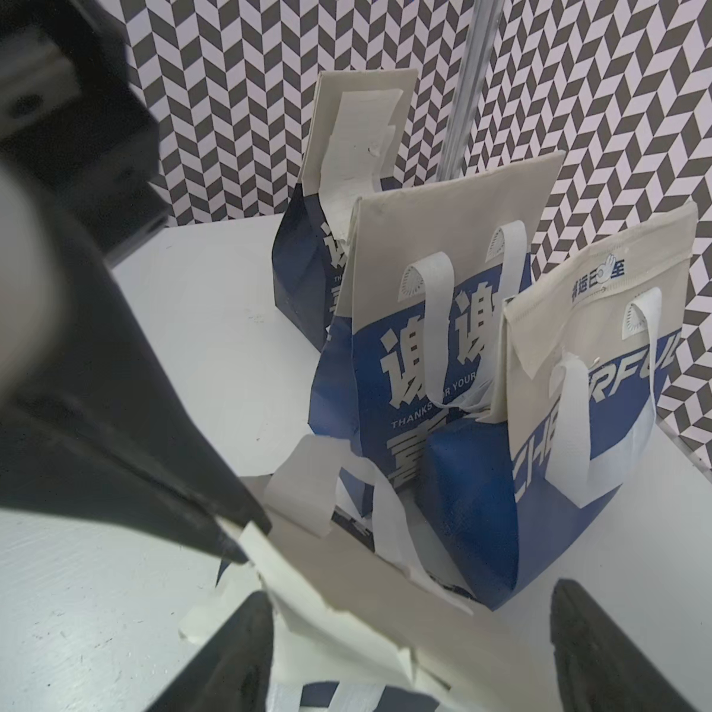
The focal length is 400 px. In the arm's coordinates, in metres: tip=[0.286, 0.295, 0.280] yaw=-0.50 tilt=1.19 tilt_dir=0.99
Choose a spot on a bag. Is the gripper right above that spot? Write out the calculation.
Bag: at (360, 112)
Going straight down, the gripper lands at: (309, 693)
Error right in the image ≈ -0.021 m, after correcting for the viewing angle (in raw pixels, the point is right of the landing spot)
Error up in the image ≈ 0.343 m
Image right, in the arm's axes = (cos(yaw), sin(yaw)) = (cos(-0.50), sin(-0.50)) = (0.878, -0.479)
Image up, in the arm's axes = (-sin(yaw), cos(yaw)) = (0.479, 0.878)
Move = error right × image right + error up × image up = -0.021 × (0.878, -0.479) + 0.343 × (0.479, 0.878) = (0.146, 0.311) m
Target = tip + move = (0.286, 0.295) + (0.146, 0.311) = (0.432, 0.606) m
Distance to move = √(0.146² + 0.311²) = 0.344 m
Lined up (within 0.02 m)? 0.344 ≥ 0.02, so no
